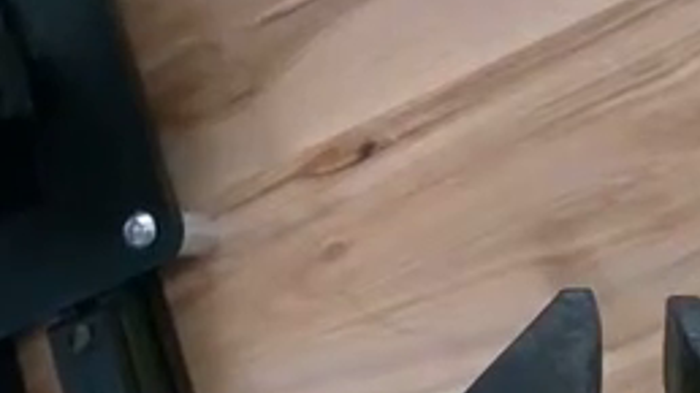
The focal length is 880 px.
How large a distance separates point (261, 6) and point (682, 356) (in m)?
0.21

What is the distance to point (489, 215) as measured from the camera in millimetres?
232

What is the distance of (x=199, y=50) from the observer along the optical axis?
0.915 feet

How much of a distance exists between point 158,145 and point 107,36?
0.112ft

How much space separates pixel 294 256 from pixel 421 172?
1.74 inches

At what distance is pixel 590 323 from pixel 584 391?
2.0 cm

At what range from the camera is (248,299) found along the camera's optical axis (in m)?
0.26

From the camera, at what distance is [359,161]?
0.25 m

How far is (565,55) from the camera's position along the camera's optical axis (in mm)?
227

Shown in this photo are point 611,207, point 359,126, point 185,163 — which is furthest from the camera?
point 185,163

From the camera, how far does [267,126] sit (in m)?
0.27

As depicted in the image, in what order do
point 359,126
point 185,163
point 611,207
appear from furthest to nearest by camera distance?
1. point 185,163
2. point 359,126
3. point 611,207

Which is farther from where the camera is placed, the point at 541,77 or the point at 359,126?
the point at 359,126

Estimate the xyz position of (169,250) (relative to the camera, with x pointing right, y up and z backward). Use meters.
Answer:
(-0.045, -0.014, -0.246)

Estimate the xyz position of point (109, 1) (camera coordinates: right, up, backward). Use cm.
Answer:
(-6.5, 5.5, -26.6)

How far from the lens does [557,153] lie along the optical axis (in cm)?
22.5

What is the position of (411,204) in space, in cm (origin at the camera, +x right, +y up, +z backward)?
(1.7, -0.2, -24.3)

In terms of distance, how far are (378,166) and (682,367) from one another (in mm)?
165

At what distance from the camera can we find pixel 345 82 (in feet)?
0.84

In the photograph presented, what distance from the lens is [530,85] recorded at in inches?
9.07

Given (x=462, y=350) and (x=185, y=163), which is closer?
(x=462, y=350)

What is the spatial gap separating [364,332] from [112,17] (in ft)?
0.37
